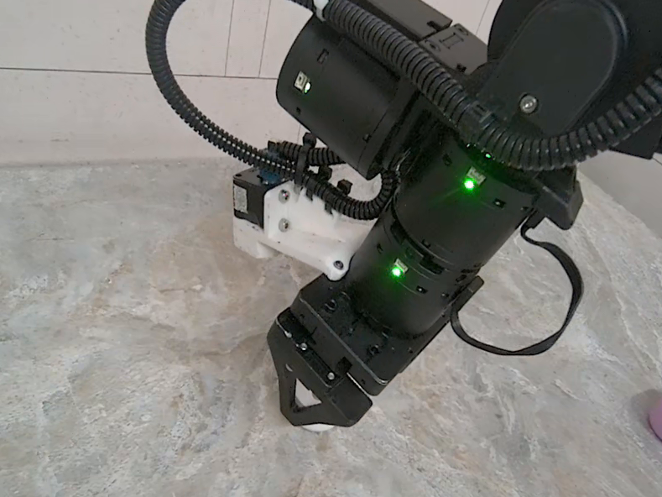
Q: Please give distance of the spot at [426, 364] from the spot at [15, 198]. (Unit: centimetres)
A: 34.4 centimetres
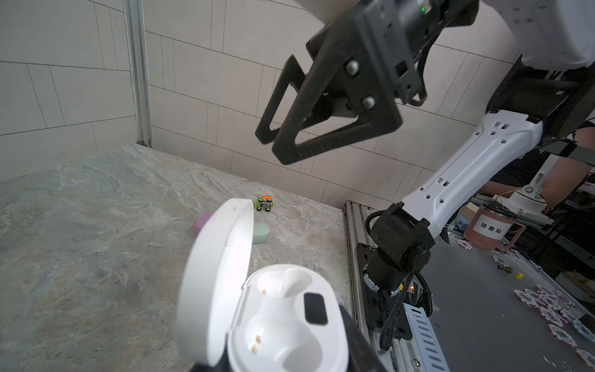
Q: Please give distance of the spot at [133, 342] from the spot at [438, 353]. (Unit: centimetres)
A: 42.3 centimetres
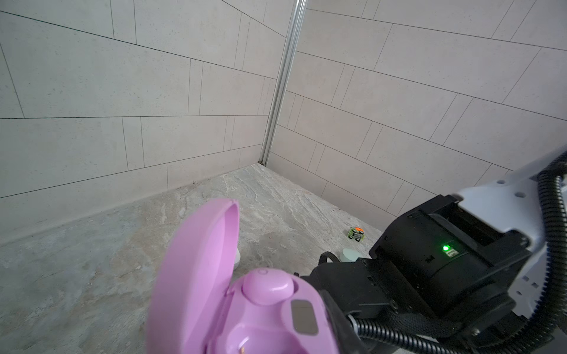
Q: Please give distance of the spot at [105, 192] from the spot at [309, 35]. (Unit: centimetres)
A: 78.7 centimetres
